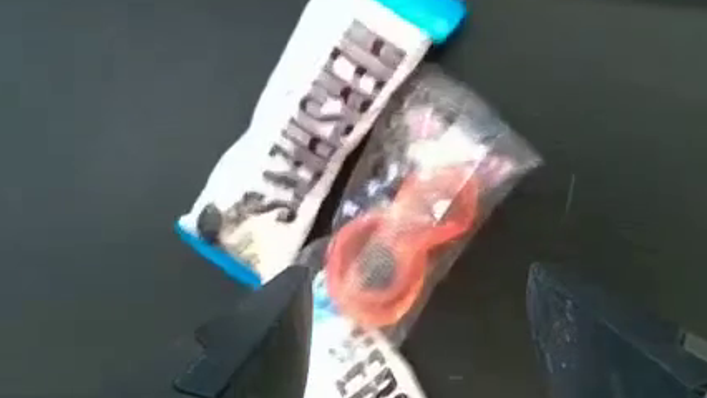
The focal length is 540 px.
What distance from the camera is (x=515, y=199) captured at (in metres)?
0.13

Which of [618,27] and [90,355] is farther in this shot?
[90,355]

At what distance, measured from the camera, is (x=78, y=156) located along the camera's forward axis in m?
0.16

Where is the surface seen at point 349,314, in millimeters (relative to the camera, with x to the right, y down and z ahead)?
(-1, 28, 132)

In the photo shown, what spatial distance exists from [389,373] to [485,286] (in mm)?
32

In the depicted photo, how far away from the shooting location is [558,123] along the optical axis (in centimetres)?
12.0

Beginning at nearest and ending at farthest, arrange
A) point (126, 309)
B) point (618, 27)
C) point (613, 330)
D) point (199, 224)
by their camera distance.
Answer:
point (613, 330) < point (618, 27) < point (199, 224) < point (126, 309)

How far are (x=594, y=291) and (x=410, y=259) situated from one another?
4.7cm

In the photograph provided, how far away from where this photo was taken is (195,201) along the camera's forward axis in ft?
0.50

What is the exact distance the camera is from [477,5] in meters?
0.12

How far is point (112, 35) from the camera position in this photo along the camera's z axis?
154mm

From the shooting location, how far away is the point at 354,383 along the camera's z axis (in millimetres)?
129

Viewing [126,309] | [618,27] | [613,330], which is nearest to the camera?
[613,330]

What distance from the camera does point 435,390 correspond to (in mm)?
137

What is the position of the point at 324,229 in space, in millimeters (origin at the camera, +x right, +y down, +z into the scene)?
(-7, 8, 137)

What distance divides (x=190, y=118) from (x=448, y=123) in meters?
0.07

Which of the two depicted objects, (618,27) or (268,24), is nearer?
(618,27)

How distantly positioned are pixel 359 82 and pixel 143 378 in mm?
82

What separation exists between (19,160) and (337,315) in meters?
0.11

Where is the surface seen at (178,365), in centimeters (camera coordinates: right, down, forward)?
(-2.1, 2.0, 6.4)

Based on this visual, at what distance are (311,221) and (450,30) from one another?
2.21 inches

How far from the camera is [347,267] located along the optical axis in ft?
0.42

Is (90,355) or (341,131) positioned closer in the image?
(341,131)
